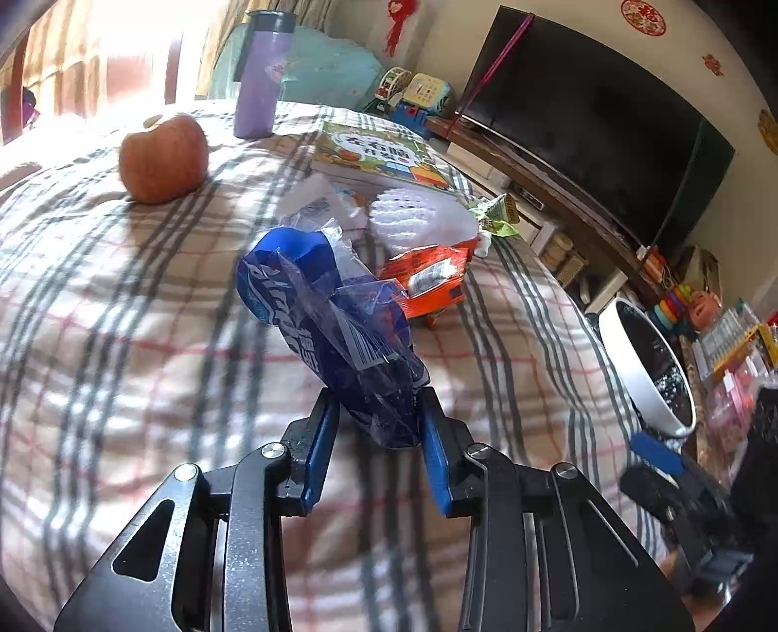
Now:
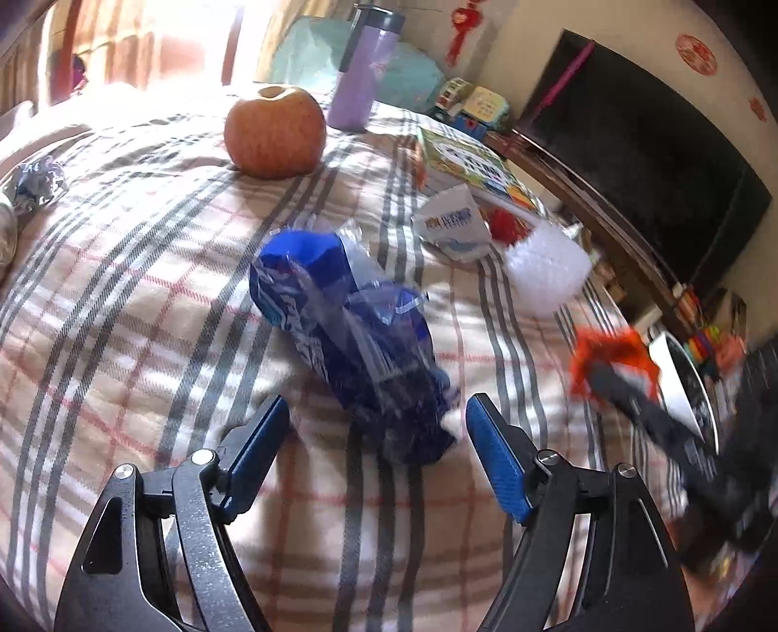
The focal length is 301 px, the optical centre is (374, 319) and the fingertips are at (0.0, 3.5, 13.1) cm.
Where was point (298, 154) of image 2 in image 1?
[176, 177]
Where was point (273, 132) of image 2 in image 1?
[151, 161]
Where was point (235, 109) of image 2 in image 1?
[123, 143]
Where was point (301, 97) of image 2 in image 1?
[173, 122]
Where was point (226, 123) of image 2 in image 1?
[120, 157]
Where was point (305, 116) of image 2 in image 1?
[176, 141]
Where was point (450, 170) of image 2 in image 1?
[341, 159]
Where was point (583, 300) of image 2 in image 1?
[503, 273]
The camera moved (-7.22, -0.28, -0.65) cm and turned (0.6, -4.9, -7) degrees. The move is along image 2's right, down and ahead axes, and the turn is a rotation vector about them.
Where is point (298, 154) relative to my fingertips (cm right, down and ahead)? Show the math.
Match in image 1: (176, 177)
Lens distortion: too large to triangulate
Estimated depth ≈ 21.5 cm
Right of the camera ≈ -6.2 cm
Down from the camera ≈ -13.5 cm
From the fingertips = (right, down, depth) - fingertips = (-6.2, -13.5, 21.5) - (0.0, 3.5, 13.1) = (-6.2, -17.0, 8.4) cm
Would the fingertips close on that exact spot? no
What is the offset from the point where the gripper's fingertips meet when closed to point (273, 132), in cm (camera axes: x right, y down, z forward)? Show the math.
Match in image 1: (151, 161)
Lens distortion: too large to triangulate
Estimated depth ≈ 19.2 cm
Right of the camera ≈ -7.9 cm
Down from the camera ≈ -14.6 cm
From the fingertips = (right, down, depth) - fingertips = (-7.9, -14.6, 19.2) - (0.0, 3.5, 13.1) = (-7.9, -18.1, 6.1) cm
Would the fingertips close on that exact spot? no
